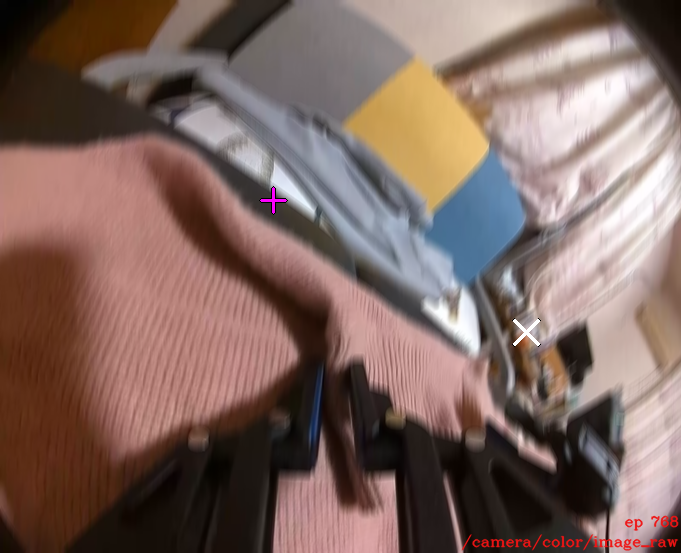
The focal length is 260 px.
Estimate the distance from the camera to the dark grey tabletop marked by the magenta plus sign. 21.0 cm
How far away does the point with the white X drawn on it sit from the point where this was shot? 114.9 cm
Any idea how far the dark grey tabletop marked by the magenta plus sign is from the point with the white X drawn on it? 148.3 cm
